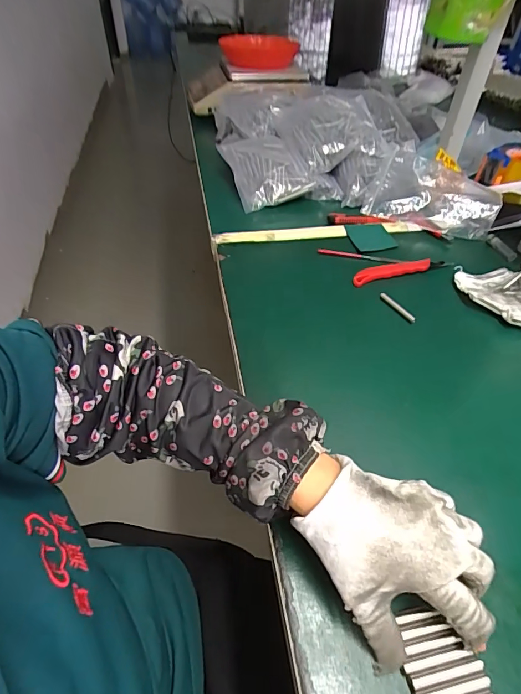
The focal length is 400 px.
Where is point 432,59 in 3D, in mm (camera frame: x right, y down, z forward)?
(721, -1210, 1697)

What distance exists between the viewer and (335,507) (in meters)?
0.261

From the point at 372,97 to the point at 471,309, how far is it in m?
0.583

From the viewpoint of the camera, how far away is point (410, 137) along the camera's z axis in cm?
84.0

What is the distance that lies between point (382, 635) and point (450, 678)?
48 mm

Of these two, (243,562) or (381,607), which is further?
(243,562)

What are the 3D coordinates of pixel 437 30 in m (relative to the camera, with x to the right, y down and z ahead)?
(0.270, -0.485, 0.618)

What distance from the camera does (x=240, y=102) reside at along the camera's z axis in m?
0.880

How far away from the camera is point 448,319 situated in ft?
1.773

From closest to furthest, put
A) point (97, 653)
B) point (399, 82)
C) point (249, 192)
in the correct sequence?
point (97, 653) < point (249, 192) < point (399, 82)

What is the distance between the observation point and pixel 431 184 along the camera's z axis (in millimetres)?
703

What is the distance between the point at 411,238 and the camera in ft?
2.154

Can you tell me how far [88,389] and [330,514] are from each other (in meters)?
0.178

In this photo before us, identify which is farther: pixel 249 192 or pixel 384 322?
pixel 249 192

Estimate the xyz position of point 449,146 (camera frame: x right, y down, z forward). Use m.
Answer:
(0.351, -0.373, 0.751)

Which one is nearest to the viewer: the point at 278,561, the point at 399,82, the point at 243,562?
the point at 278,561

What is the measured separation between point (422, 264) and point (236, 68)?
0.927m

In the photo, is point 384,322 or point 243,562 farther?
point 384,322

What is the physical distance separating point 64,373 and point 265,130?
708 mm

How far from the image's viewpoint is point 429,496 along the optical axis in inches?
11.14

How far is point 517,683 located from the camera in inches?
9.77

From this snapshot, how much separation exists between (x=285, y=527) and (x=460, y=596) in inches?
4.81

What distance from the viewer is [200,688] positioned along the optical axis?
13.91 inches
